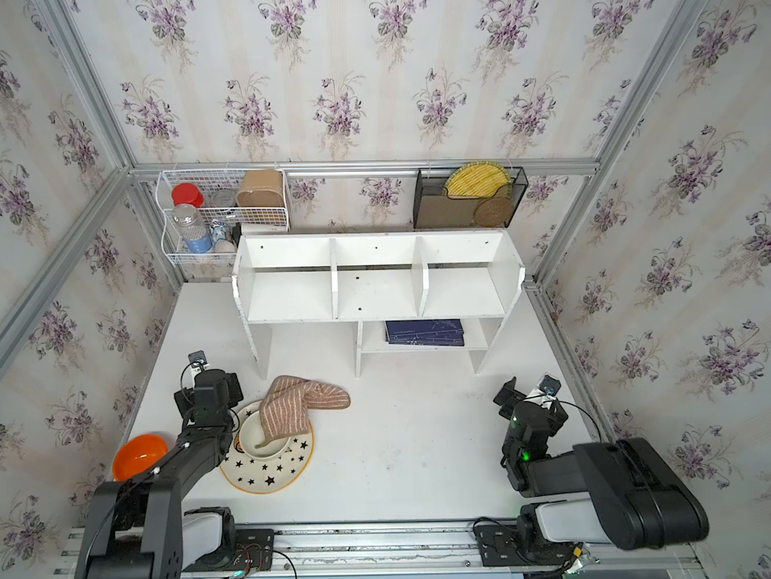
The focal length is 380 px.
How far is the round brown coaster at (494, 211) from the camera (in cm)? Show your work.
Opposite edges: (474, 211), (513, 211)
True size ~ 10.3 cm
Size in pixels = 513 - 474 = 39 px
Distance from the camera = focal length * true size / size in pixels = 380 * 10.3 / 39 = 100.4 cm
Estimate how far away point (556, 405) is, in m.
0.838
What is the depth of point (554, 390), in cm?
74.7
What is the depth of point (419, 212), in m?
0.977
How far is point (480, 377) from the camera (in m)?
1.007
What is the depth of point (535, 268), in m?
1.259
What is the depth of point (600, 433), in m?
0.923
